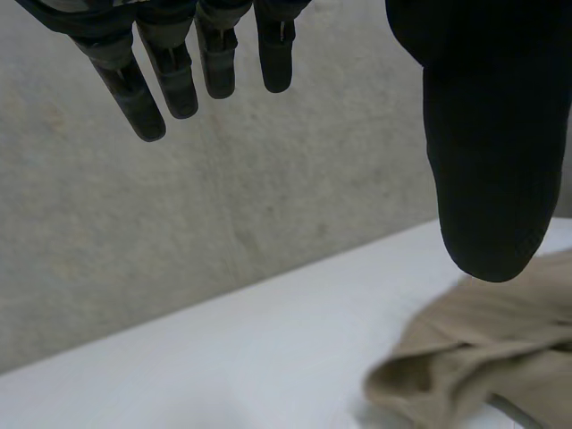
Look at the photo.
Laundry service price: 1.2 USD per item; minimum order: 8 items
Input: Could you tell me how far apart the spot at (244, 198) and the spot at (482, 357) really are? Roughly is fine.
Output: 22 in
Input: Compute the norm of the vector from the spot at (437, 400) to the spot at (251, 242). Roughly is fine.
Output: 21 in
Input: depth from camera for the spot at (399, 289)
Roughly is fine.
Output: 24 in
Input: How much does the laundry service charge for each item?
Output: The laundry service charges 1.2 USD per item.
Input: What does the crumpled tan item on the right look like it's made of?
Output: Fabric
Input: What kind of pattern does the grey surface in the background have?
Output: Faint, blotchy mottling
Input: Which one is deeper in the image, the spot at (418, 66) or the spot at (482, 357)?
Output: the spot at (418, 66)
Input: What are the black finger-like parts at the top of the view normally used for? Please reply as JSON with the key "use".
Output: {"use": "gripping and picking up objects"}
